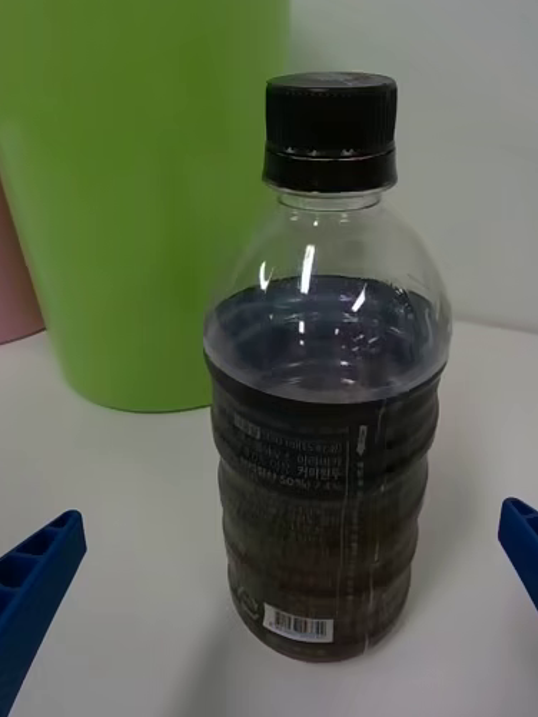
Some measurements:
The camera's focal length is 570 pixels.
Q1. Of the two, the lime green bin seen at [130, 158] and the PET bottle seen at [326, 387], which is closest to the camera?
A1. the PET bottle

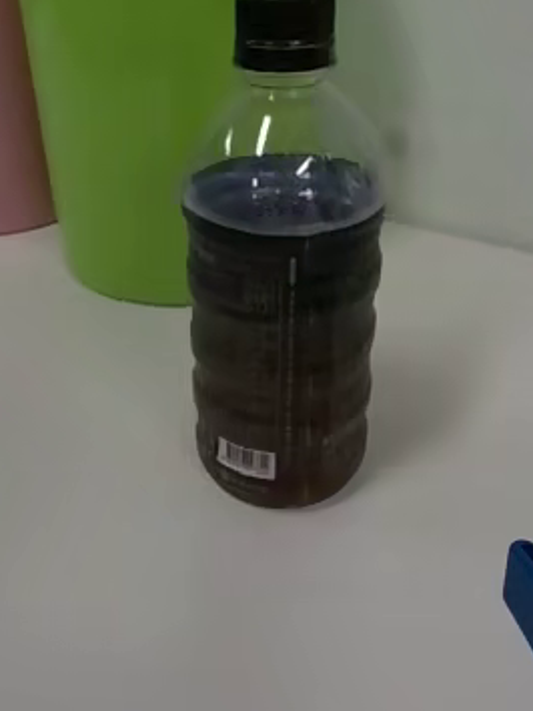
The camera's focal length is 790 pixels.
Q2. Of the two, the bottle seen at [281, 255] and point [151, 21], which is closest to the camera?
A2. the bottle seen at [281, 255]

